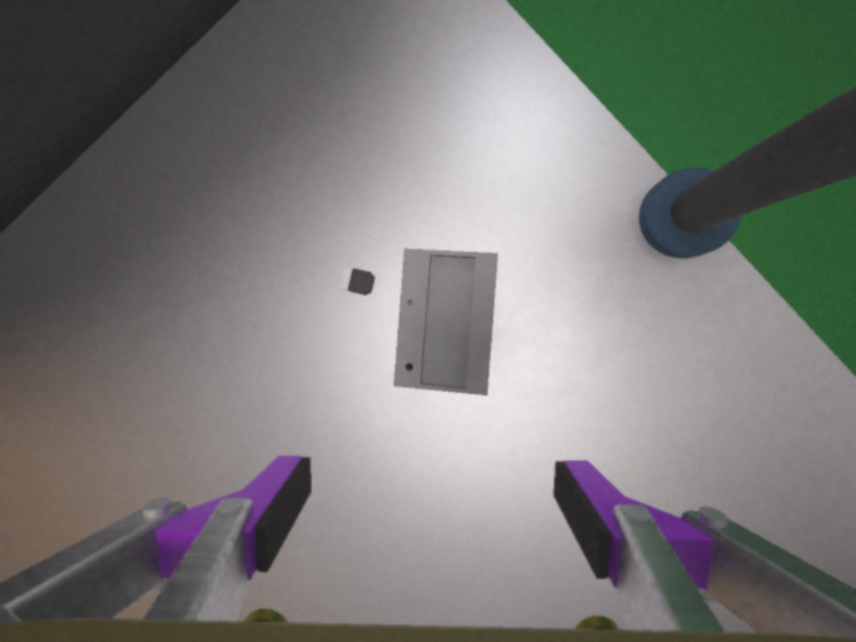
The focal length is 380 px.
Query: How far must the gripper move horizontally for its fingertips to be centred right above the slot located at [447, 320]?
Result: 52 mm
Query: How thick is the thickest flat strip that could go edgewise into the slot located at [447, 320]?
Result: 45 mm
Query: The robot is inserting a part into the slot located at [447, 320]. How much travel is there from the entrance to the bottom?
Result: 9 mm
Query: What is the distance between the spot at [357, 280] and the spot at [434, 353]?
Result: 131 mm
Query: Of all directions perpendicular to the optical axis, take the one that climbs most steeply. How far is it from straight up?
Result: 82 degrees
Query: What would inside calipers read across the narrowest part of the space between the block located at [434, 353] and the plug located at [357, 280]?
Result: 44 mm
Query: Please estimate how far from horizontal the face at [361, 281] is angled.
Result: 1 degree
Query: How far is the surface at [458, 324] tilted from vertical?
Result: 90 degrees
